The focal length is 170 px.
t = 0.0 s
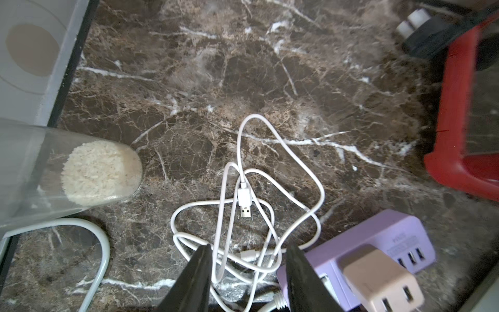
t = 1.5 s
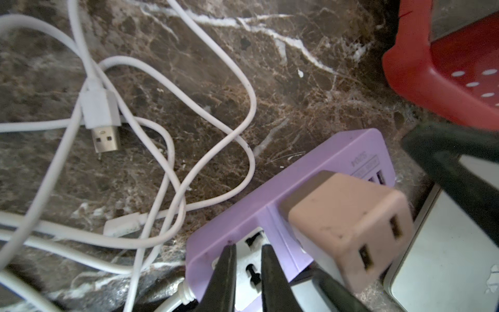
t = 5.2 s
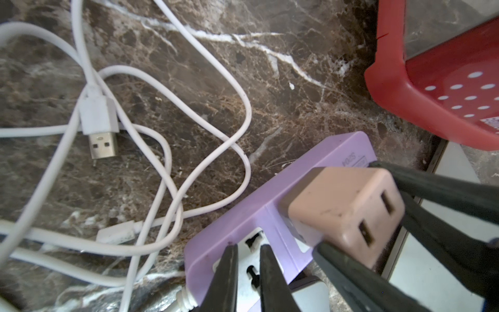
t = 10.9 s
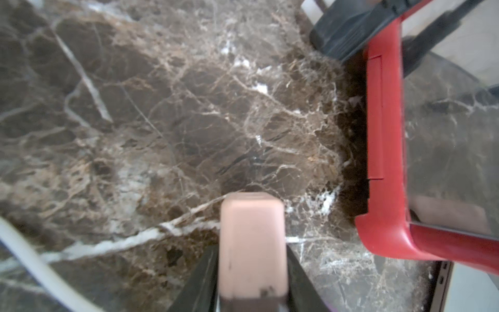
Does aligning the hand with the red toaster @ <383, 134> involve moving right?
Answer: Yes
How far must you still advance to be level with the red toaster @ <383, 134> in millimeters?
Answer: Approximately 49 millimetres
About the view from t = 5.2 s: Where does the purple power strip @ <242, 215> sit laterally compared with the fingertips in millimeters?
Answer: Left 3 millimetres
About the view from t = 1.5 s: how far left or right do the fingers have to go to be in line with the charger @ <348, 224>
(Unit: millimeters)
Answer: Right 39 millimetres
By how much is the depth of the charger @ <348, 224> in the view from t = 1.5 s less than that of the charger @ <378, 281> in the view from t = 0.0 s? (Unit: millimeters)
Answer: 69 millimetres
